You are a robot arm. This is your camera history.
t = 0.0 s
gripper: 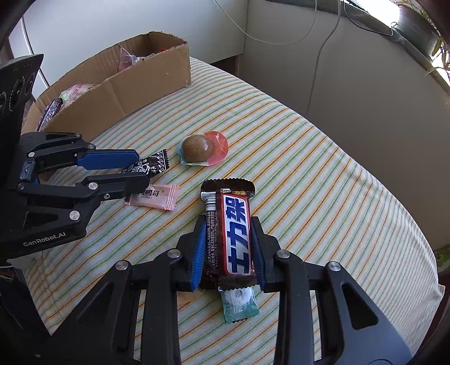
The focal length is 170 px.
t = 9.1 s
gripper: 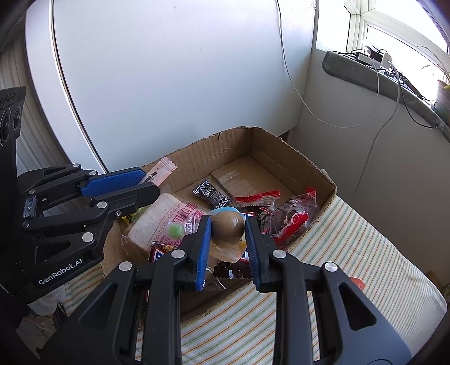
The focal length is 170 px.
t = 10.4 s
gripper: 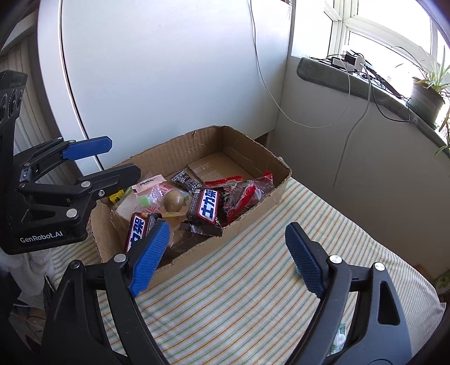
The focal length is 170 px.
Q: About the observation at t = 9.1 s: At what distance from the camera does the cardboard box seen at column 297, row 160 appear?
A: 21.7 cm
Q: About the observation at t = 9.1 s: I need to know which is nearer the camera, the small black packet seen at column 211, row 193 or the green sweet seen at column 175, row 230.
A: the green sweet
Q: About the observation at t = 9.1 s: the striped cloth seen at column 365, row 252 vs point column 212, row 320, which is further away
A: the striped cloth seen at column 365, row 252
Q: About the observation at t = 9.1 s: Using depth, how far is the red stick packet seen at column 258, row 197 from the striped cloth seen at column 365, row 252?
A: 18.5 cm
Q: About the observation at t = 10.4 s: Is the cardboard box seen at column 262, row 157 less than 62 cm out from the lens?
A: yes
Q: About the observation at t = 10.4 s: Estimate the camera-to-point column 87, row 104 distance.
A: 19.4 cm
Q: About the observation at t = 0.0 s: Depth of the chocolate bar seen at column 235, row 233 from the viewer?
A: 10.3 cm
